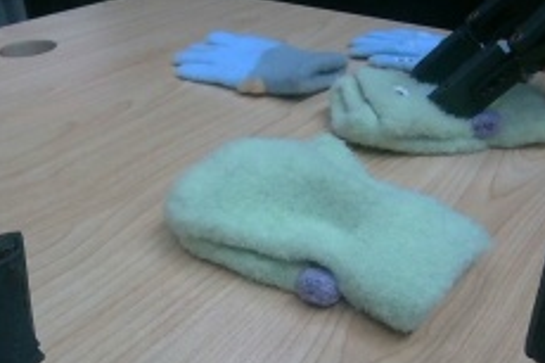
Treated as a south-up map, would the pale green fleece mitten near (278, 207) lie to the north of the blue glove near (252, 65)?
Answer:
yes
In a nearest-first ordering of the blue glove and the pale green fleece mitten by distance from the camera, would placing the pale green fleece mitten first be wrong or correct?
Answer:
correct
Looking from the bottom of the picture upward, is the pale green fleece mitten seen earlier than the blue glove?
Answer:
yes
